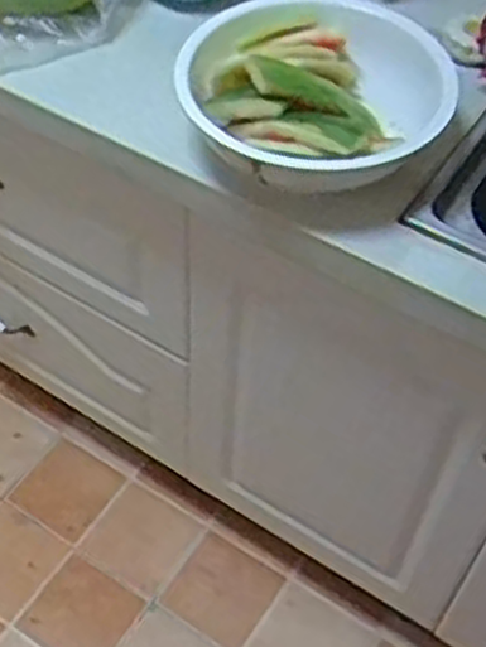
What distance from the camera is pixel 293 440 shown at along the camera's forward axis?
1135 mm

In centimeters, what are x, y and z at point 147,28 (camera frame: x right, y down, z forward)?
(-10.4, -31.8, 100.7)

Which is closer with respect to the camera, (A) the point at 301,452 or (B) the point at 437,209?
(B) the point at 437,209

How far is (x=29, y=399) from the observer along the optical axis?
155.4cm

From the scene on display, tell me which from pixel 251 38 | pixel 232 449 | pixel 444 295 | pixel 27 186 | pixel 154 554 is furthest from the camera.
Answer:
pixel 154 554

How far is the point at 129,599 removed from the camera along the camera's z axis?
4.434ft

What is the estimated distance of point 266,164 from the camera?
0.770 meters

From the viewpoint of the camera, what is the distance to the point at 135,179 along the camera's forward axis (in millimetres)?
916

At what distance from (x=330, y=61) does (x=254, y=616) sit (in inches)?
32.44

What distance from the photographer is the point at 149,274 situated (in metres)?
1.058

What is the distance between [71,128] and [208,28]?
0.171 metres

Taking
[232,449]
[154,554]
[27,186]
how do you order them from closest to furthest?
[27,186]
[232,449]
[154,554]

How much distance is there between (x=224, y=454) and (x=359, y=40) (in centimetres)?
58.1

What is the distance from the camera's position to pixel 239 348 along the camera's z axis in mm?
1056

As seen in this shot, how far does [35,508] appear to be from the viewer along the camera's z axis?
4.703 ft

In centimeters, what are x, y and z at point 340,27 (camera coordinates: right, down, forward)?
(8.8, -27.3, 87.4)

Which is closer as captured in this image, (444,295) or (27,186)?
(444,295)

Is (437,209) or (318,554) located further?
(318,554)

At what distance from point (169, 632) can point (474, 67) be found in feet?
2.831

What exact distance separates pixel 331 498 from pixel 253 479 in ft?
0.388

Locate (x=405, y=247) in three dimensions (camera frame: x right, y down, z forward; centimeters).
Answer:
(13.7, -6.4, 80.7)

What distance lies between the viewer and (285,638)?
1340mm

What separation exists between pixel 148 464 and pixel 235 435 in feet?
0.966
